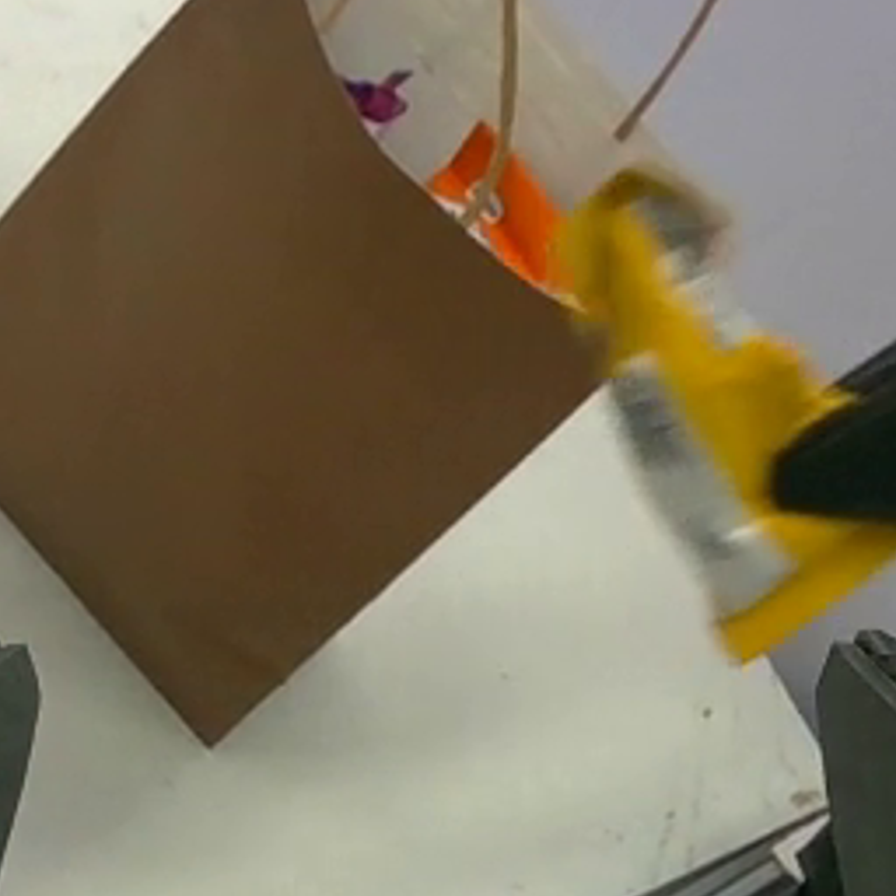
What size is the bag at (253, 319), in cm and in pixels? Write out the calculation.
Actual size ≈ 28.4 cm
Endpoints: (24, 534), (561, 32)
Size in pixels = sqrt((561 - 24)^2 + (534 - 32)^2) = 735 px
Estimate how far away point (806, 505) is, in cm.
31.3
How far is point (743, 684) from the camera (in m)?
0.895
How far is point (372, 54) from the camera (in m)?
0.517
